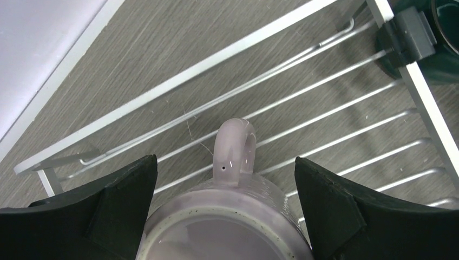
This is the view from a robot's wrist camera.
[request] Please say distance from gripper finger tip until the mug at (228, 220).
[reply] Something like 2.2 in.
